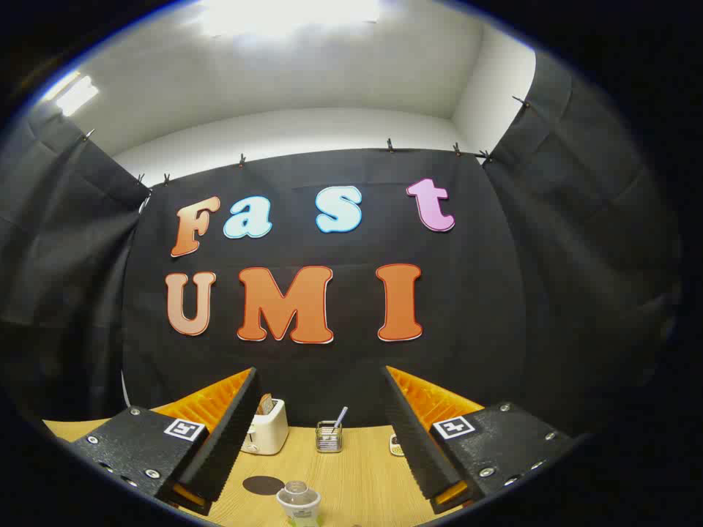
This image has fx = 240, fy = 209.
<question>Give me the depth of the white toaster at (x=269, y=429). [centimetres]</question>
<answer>43 cm.</answer>
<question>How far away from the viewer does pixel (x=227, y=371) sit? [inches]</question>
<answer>It's roughly 28 in from the lens.</answer>
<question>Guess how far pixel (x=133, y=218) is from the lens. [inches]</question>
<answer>It's about 41 in away.</answer>
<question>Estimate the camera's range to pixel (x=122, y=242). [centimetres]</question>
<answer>Close to 91 cm.</answer>
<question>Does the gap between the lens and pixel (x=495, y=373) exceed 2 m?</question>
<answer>No.</answer>
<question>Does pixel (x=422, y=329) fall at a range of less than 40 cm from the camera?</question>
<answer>No.</answer>
